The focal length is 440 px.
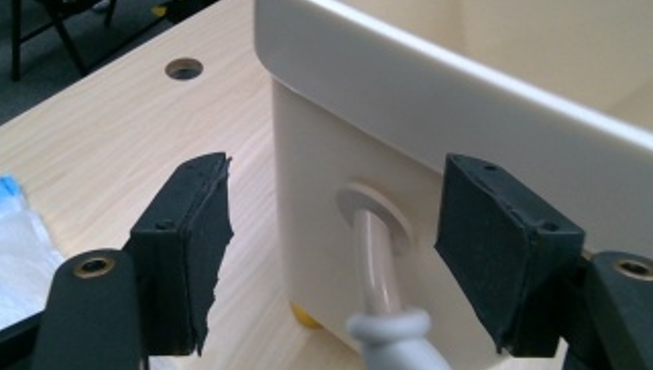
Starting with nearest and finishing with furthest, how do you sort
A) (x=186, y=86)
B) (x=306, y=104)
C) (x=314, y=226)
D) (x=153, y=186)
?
(x=306, y=104) < (x=314, y=226) < (x=153, y=186) < (x=186, y=86)

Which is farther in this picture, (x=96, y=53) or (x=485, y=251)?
(x=96, y=53)

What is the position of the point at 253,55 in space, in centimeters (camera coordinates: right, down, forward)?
(-10.2, -18.0, 59.9)

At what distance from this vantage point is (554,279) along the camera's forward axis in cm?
7.4

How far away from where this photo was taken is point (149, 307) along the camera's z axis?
0.239ft

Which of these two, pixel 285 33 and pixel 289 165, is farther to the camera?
pixel 289 165

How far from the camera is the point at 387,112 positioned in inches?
5.18

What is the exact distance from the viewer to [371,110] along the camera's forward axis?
0.441ft

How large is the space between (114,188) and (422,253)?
0.36 metres

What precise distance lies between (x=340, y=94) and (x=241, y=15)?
1.934ft

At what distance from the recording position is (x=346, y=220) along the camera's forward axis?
7.42 inches

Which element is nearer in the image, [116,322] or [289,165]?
[116,322]

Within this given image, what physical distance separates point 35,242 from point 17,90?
1327 mm

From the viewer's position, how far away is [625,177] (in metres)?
0.09

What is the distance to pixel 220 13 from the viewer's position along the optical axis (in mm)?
661

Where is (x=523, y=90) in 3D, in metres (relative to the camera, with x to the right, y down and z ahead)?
(0.048, -0.023, 0.110)

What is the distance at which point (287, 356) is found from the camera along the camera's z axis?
35.4 centimetres

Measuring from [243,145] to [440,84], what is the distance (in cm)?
39.5

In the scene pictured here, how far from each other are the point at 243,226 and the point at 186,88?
0.730 ft

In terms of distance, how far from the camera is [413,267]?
0.18 m

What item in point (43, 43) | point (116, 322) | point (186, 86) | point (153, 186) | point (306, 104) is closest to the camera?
point (116, 322)

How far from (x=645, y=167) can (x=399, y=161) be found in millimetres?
66

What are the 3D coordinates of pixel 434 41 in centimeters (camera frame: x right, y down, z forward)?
(6.5, -8.7, 26.8)
